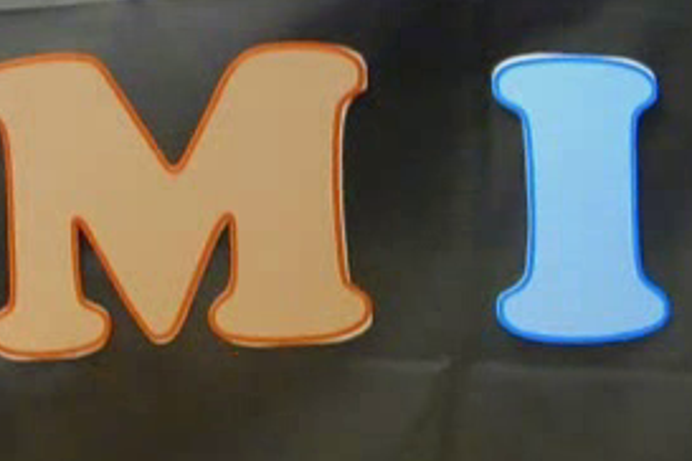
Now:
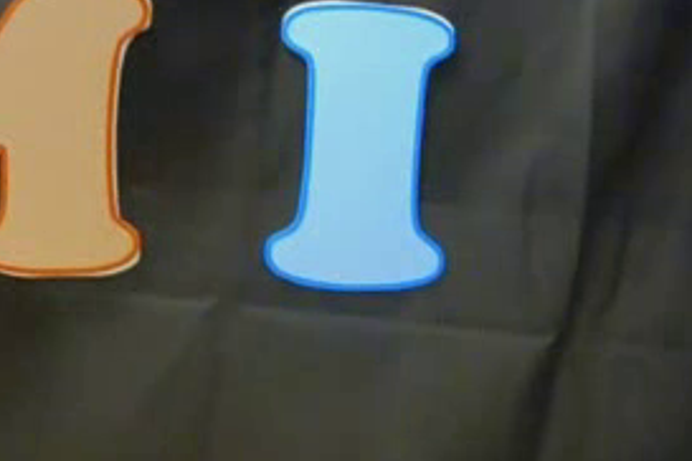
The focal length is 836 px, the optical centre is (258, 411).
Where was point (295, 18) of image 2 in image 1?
[504, 74]
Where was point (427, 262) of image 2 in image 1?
[652, 309]
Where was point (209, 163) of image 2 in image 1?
[434, 222]
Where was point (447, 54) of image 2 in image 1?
[652, 101]
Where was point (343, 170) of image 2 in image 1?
[565, 223]
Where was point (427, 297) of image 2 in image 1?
[654, 344]
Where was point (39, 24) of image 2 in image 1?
[257, 88]
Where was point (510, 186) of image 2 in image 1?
out of view
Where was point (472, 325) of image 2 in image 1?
out of view
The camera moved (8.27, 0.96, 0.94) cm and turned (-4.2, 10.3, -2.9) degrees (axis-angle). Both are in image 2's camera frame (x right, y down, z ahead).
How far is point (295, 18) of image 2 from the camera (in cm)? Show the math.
Match in image 1: (504, 74)
Lens distortion: too large to triangulate
Estimated depth ~ 64.5 cm
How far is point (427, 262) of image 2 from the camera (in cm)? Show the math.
Match in image 1: (652, 309)
Lens distortion: too large to triangulate
Estimated depth ~ 68.8 cm
